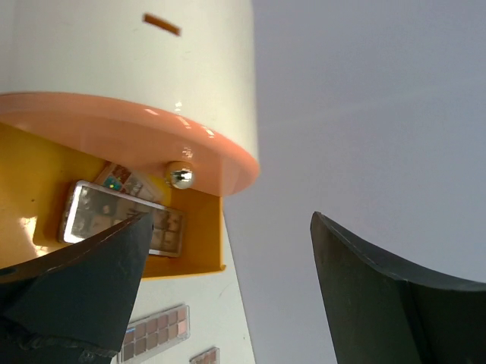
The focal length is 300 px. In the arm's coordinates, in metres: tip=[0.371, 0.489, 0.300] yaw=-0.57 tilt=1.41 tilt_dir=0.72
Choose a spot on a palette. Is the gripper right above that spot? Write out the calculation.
Palette: pixel (106, 208)
Going straight down, the gripper lands at: (45, 244)
Error right in the image ≈ 0.033 m
Error up in the image ≈ 0.034 m
Image right, in the arm's axes = (cos(yaw), sin(yaw)) = (cos(-0.57), sin(-0.57)) = (0.842, -0.540)
Image up, in the arm's axes = (-sin(yaw), cos(yaw)) = (0.540, 0.842)
Move = error right × image right + error up × image up = 0.033 × (0.842, -0.540) + 0.034 × (0.540, 0.842) = (0.046, 0.011) m
Target = tip + move = (0.371, 0.489) + (0.046, 0.011) = (0.417, 0.500) m
Length of the move = √(0.046² + 0.011²) = 0.047 m
Lined up (within 0.02 m)? 0.047 ≥ 0.02, so no
